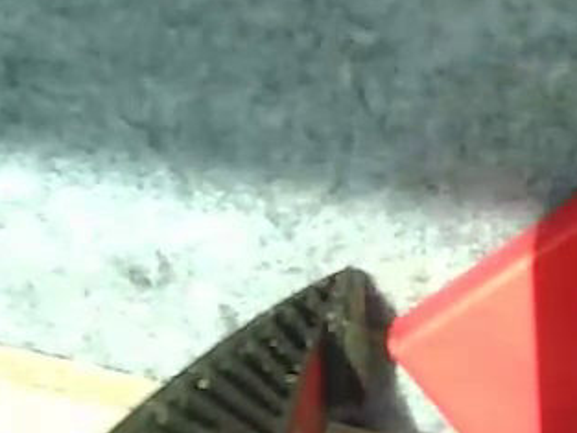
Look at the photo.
1. Tell me how far into the scene point (24, 181) sits, measured from the camera. Give it in centimetres. Reply in plain English.
That's 12.2 centimeters.
2. Point (491, 245) — depth? Give it in centimetres. Reply in plain English.
It's about 11.3 centimeters away.
3. I need to know: is point (399, 19) over 20 centimeters from the camera? Yes or no?
No
4. Give me the depth of point (52, 382). Give it in centimetres. Reply in plain English.
That's 12.9 centimeters.
5. I want to know how far point (338, 107) is from the camera. Give it in centimetres. Reply in plain English.
Roughly 11.0 centimeters.
6. How far off is point (212, 374) from whoever took this picture? Give it in centimetres. Reply in plain English.
Looks like 10.1 centimeters.
